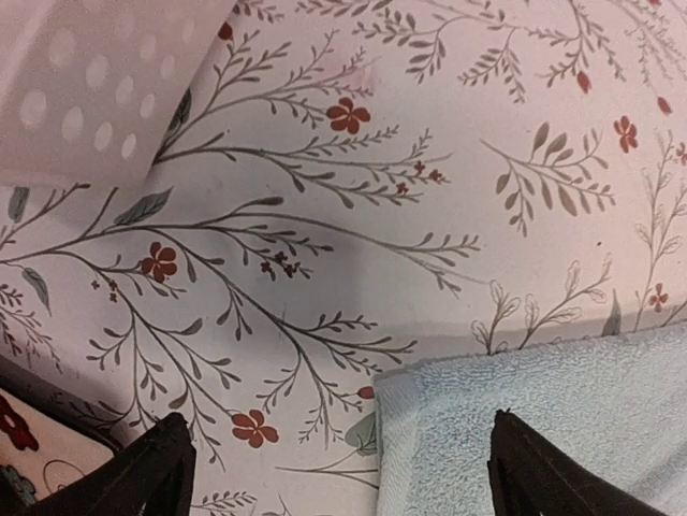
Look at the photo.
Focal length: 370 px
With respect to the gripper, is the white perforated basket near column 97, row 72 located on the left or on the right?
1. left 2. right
1
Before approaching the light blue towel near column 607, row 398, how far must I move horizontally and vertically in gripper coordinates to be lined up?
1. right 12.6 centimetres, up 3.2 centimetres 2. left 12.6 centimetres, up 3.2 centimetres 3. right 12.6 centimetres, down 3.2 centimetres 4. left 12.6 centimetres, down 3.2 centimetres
3
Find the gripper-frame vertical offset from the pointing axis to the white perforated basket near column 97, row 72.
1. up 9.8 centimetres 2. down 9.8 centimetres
1
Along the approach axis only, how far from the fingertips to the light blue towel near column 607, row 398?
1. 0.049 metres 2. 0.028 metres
2
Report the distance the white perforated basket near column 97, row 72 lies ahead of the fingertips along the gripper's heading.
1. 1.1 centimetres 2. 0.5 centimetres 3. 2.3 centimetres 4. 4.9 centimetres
3
